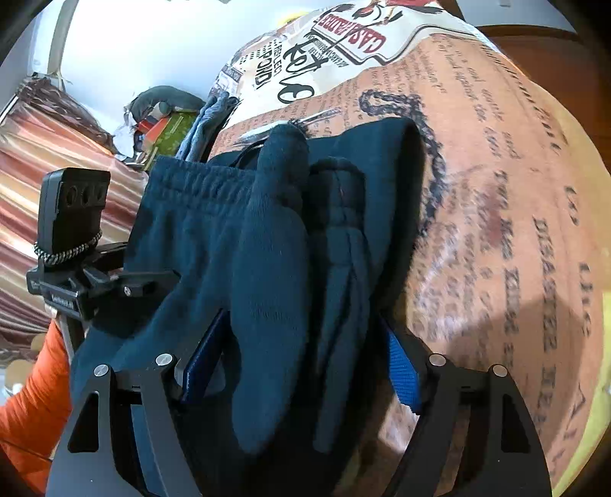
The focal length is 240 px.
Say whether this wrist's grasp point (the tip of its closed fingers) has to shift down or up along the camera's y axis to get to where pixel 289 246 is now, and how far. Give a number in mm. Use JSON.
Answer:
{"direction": "up", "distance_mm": 39}

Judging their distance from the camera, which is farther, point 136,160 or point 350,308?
point 136,160

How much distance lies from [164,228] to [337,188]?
128 mm

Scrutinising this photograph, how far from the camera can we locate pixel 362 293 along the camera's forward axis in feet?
0.30

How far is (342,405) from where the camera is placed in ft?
0.26

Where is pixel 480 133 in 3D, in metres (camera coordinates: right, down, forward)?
(0.103, -0.068, 0.090)

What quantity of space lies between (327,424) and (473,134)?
0.540 feet

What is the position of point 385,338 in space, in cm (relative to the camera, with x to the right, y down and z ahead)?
(3.6, 3.5, 8.9)

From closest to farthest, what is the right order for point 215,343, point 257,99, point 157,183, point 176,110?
point 215,343, point 157,183, point 257,99, point 176,110

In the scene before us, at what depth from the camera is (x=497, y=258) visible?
7.8 centimetres

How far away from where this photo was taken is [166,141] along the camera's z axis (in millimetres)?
1292

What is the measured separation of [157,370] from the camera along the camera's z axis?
0.06 meters

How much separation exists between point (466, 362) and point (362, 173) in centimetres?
10.0

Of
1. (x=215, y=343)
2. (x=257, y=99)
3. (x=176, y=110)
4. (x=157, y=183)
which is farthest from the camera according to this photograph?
(x=176, y=110)

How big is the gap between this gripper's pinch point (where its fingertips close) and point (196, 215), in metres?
0.10

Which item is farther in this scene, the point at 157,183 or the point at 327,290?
the point at 157,183

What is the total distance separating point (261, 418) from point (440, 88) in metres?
0.22

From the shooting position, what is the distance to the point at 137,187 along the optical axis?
1494 mm

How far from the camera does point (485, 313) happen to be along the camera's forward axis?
0.07 m

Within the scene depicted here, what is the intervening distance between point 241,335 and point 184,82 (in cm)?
184.2

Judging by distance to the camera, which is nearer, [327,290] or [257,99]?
[327,290]

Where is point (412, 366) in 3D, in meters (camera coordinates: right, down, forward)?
(0.038, 0.037, 0.065)

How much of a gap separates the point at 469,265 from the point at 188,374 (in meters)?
0.12

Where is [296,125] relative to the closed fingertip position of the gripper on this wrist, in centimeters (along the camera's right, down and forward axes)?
(-0.3, -16.5, 8.3)

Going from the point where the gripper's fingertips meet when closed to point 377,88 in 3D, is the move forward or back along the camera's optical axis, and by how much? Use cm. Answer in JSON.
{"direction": "forward", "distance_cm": 3.5}

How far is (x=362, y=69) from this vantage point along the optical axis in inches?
7.50

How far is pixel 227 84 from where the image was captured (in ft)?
1.64
